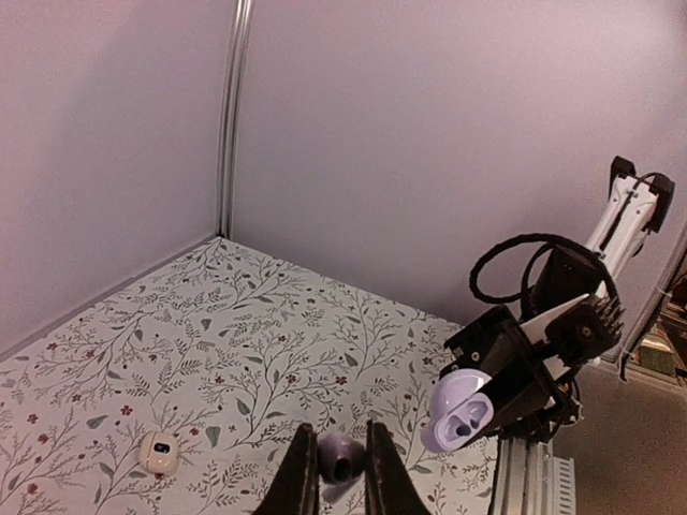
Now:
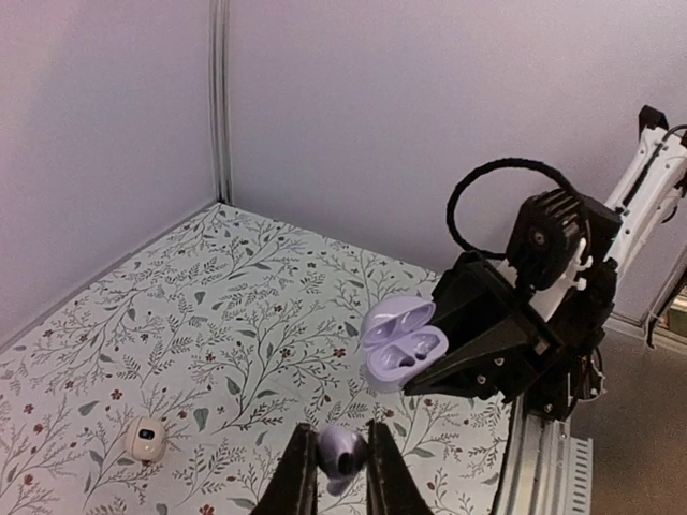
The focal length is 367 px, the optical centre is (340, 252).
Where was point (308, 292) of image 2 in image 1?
[309, 325]
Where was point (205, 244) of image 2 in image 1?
[208, 274]
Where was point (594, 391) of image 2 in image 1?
[572, 417]
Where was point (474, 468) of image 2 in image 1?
[469, 483]
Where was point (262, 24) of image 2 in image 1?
[277, 70]
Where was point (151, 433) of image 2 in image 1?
[167, 447]
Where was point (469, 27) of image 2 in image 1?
[468, 90]
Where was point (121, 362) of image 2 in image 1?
[130, 379]
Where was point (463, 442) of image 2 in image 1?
[457, 460]
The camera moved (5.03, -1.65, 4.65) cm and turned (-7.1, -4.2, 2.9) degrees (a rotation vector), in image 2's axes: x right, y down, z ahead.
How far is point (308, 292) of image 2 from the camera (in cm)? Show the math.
In image 1: (309, 325)
Lens distortion: small
Without the rotation = (309, 325) rotated by (7.1, 4.2, -2.9) degrees = (339, 279)
Parallax in x = 339 − 308 = 31 px
Pixels from centre = 339 − 340 = -1 px
Depth = (focal length × move right − pixels from centre × move ahead) / parallax = (367 × 5.03 − (-1) × 4.65) / 31 = (1846.01 − (-4.65)) / 31 = 1850.66 / 31 = 59.7 cm
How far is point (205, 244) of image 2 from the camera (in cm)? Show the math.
In image 1: (208, 274)
Lens distortion: small
Without the rotation = (208, 274) rotated by (7.1, 4.2, -2.9) degrees = (238, 234)
Parallax in x = 238 − 205 = 33 px
Pixels from centre = 238 − 340 = -102 px
Depth = (focal length × move right − pixels from centre × move ahead) / parallax = (367 × 5.03 − (-102) × 4.65) / 33 = (1846.01 − (-474.3)) / 33 = 2320.31 / 33 = 70.3 cm
